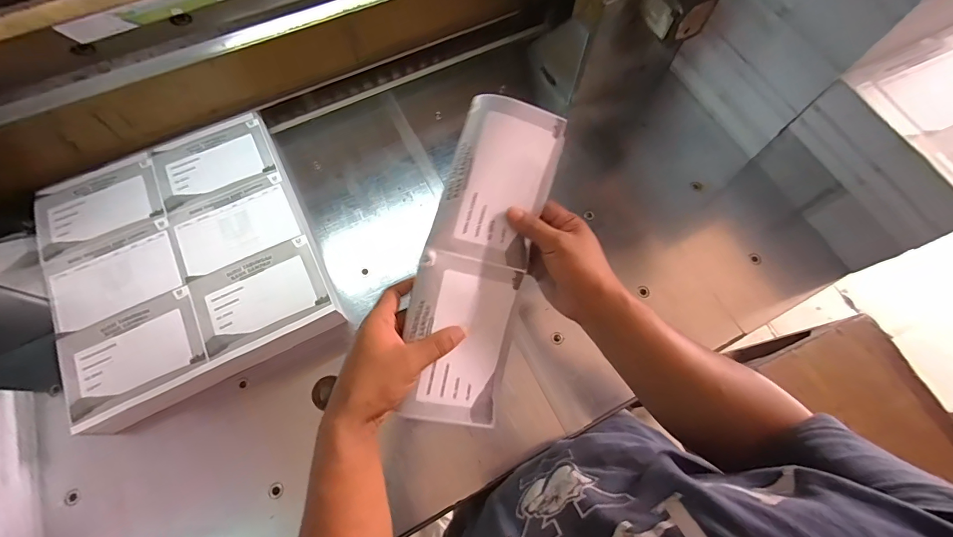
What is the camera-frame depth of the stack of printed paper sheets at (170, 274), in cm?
54.6
